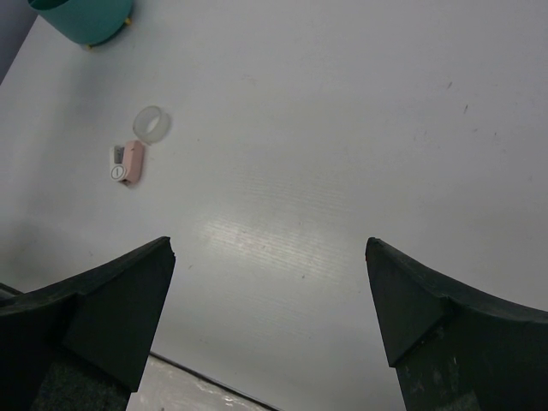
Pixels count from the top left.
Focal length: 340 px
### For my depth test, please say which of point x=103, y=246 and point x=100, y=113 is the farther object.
Point x=100, y=113.

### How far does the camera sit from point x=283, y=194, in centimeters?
About 41.3 centimetres.

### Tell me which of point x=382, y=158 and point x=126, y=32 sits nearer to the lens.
Point x=382, y=158.

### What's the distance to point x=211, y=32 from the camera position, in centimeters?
About 52.9 centimetres.

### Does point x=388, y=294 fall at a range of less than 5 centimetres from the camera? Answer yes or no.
No.

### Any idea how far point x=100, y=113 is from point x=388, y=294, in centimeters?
About 57.5 centimetres.

